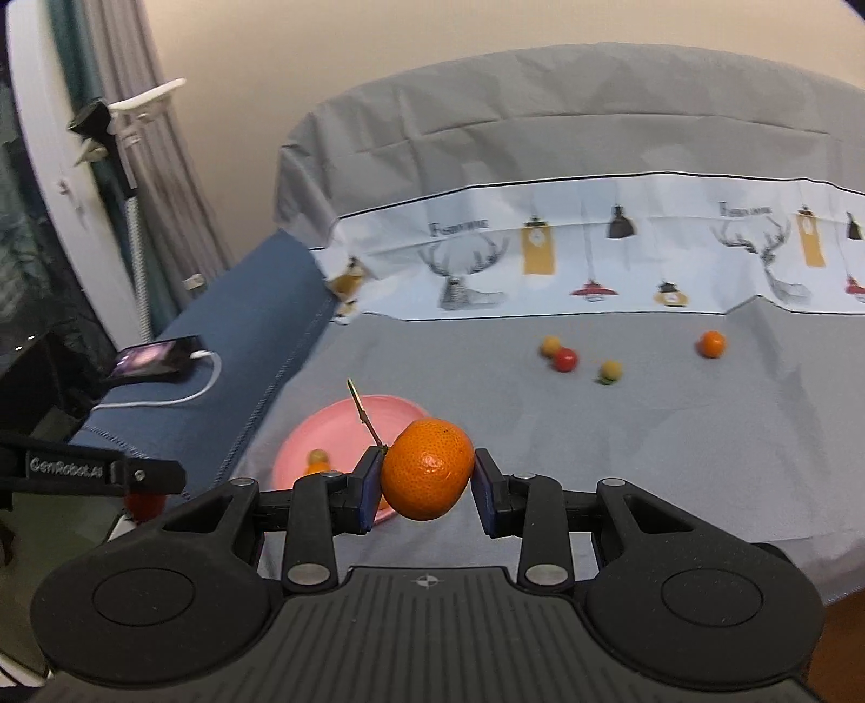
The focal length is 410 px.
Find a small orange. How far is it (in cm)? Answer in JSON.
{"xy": [427, 467], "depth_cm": 12.1}
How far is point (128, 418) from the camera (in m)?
0.372
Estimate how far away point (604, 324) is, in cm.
57.9
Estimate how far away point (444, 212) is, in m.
0.759
